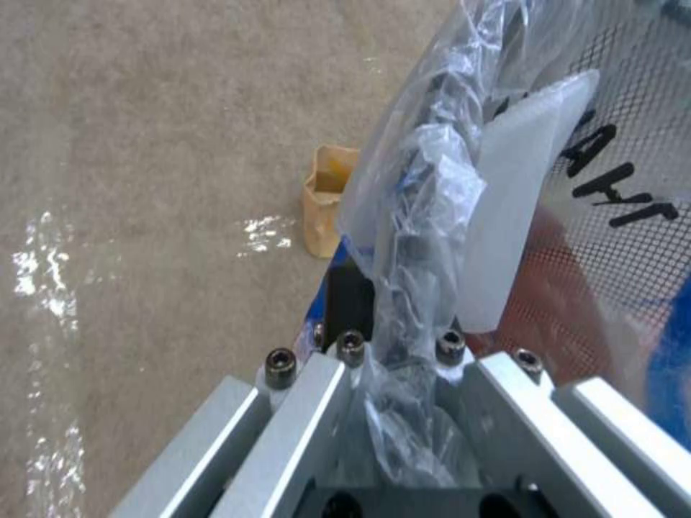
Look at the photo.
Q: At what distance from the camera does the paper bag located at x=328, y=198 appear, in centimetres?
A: 53.1 cm
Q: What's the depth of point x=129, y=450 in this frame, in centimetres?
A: 36.0 cm
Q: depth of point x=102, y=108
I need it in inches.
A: 19.3 in
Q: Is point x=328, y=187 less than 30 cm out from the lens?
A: No
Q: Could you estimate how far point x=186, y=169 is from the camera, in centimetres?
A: 50.0 cm
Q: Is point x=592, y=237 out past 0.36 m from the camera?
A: No
